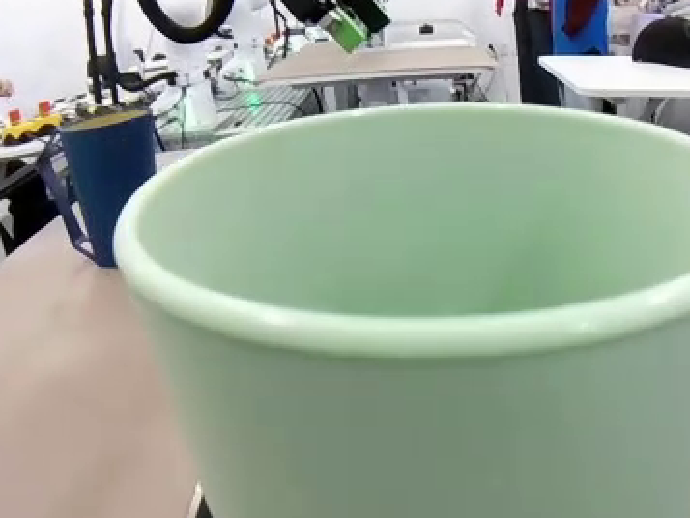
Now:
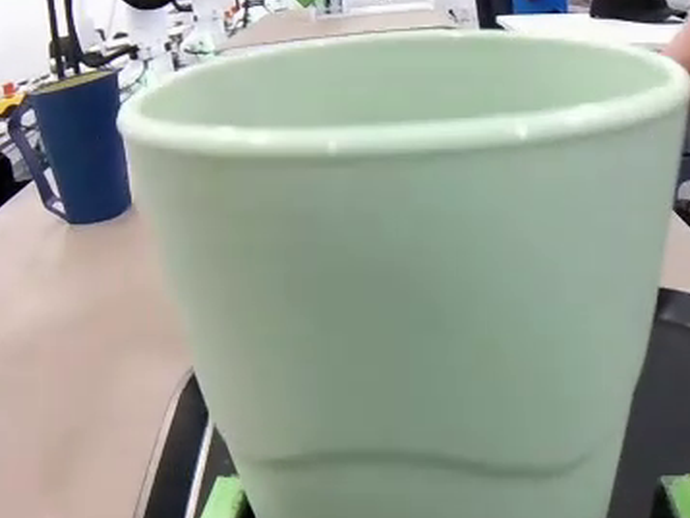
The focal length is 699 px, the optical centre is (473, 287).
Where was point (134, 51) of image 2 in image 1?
[172, 76]
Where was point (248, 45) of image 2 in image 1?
[287, 77]
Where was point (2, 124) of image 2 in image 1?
[36, 145]
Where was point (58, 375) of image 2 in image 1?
[80, 434]
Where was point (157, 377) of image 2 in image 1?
[183, 445]
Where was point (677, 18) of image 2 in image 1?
out of view
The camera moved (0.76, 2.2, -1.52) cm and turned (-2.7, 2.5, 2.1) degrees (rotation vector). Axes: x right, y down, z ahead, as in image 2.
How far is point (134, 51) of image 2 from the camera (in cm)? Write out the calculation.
Same point in image 1: (172, 76)
Lens distortion: too large to triangulate
Depth ≈ 163.8 cm
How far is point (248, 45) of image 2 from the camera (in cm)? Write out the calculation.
Same point in image 1: (287, 77)
Lens distortion: too large to triangulate
Depth ≈ 154.6 cm
